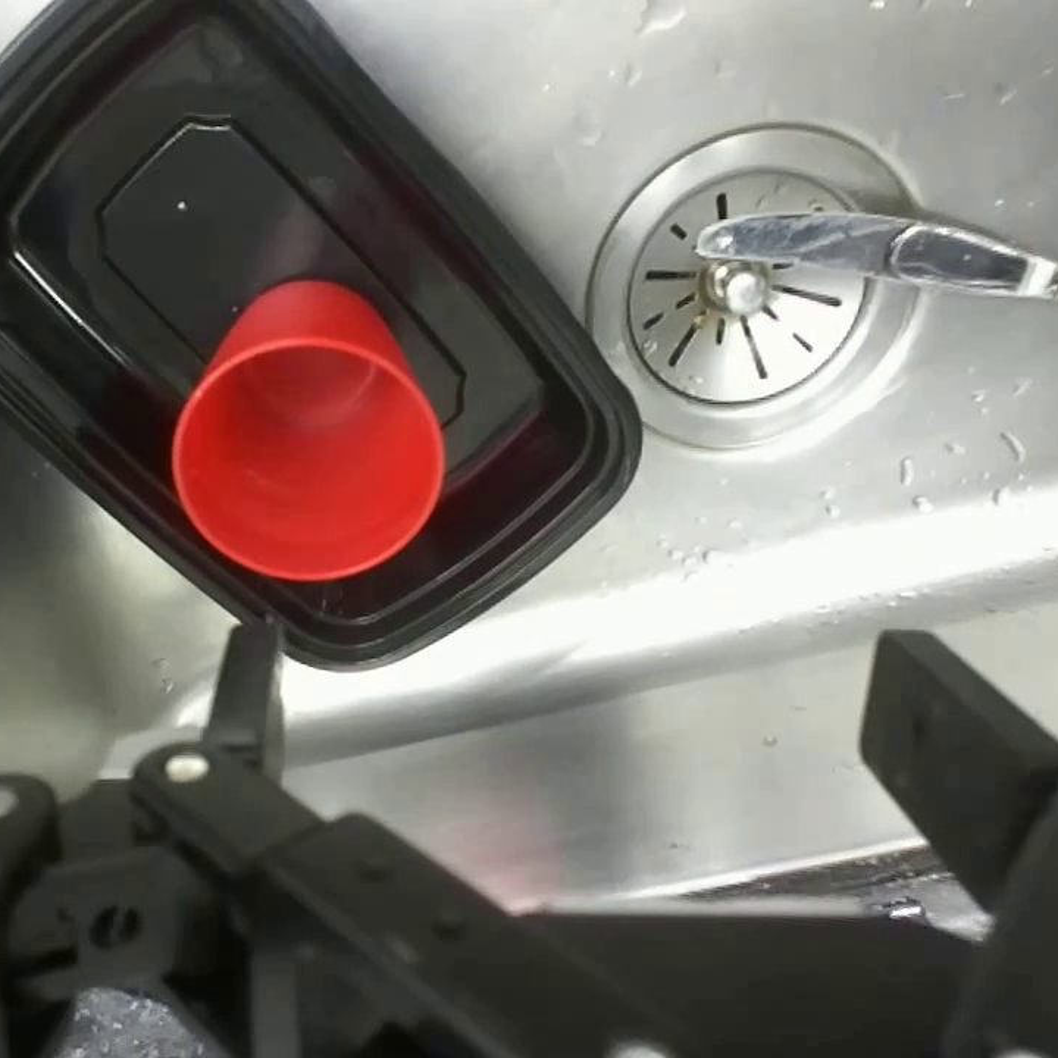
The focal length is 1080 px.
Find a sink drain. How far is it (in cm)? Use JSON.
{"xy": [745, 347], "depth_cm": 38.9}
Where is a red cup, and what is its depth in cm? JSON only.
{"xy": [307, 431], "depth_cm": 37.9}
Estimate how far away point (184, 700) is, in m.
0.457
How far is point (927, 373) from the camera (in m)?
0.391
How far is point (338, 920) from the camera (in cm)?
8.5
